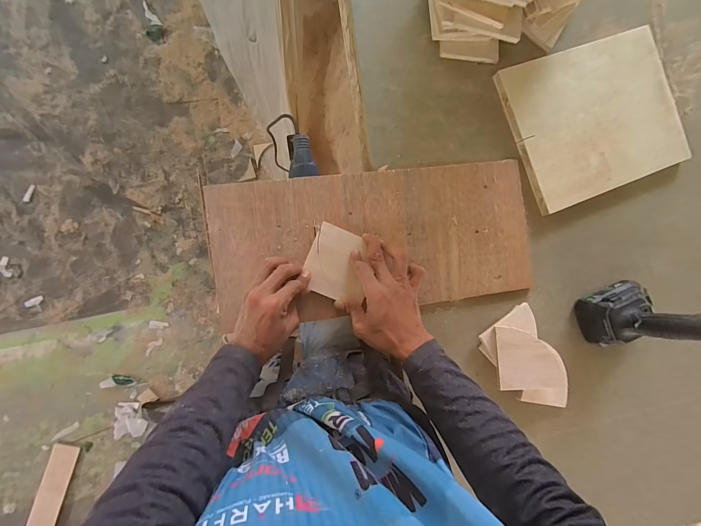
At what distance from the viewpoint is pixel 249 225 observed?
476 mm

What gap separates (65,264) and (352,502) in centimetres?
125.3

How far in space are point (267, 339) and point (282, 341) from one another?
24mm

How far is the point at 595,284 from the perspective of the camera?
22.77 inches

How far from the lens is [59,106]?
3.492 feet

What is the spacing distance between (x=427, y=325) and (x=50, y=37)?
4.743 ft

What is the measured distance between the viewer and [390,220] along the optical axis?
508 mm

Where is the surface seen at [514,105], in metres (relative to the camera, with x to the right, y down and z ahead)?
(0.266, -0.256, 0.538)

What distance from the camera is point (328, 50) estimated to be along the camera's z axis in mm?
1153

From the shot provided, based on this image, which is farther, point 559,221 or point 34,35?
point 34,35

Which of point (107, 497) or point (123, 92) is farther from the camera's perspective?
point (123, 92)

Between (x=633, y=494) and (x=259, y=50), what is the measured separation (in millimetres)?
1495

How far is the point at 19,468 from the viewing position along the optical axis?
1.08 m

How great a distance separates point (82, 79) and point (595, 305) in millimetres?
1532

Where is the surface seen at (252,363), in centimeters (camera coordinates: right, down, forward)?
(-11.9, 12.2, 40.4)

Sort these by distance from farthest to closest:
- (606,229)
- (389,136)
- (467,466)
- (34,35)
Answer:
(34,35) > (606,229) > (389,136) > (467,466)

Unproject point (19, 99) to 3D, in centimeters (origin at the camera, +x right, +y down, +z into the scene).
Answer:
(-103.0, -50.8, 103.3)

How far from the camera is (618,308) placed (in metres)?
0.51

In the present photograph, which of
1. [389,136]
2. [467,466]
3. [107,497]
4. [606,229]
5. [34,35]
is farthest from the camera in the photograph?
[34,35]

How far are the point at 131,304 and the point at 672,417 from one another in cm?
144.6

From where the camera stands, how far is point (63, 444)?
3.610ft

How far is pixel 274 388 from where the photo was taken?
1.506 ft

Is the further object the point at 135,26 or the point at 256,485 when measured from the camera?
the point at 135,26
